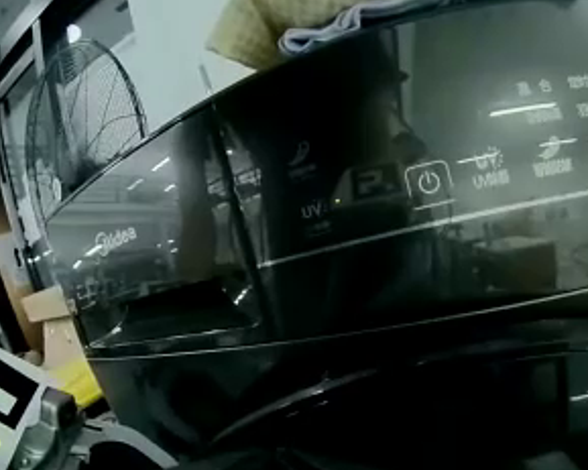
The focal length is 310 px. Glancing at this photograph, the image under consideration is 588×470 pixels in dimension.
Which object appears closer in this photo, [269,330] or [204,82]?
[269,330]

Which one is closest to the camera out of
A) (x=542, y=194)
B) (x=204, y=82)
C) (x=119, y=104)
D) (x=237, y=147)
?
(x=542, y=194)

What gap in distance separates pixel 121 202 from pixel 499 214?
0.202 m

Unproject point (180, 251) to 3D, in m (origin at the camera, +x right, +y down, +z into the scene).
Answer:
(-0.064, 0.008, 0.168)

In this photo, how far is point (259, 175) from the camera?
0.146 metres

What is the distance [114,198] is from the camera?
18.4 centimetres

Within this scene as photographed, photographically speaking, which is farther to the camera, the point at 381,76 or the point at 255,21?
the point at 255,21

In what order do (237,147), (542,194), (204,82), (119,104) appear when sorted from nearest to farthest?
(542,194)
(237,147)
(204,82)
(119,104)

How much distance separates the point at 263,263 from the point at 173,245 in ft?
0.186

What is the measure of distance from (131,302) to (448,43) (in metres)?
0.226

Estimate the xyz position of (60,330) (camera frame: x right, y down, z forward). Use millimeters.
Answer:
(-1029, 375, 1096)

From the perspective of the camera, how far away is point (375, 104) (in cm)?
12.7

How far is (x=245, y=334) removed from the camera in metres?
0.159

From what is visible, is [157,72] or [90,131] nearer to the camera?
[157,72]

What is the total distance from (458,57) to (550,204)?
0.068 m

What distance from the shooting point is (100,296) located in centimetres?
20.5

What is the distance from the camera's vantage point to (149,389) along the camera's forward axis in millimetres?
196

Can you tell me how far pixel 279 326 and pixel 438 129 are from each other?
0.115 metres

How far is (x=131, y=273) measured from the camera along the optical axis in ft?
0.610

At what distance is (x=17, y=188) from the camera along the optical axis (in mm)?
1784

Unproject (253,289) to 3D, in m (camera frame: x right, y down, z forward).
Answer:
(-0.021, 0.028, 0.154)

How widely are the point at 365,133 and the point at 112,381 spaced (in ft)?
0.848

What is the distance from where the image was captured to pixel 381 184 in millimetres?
129
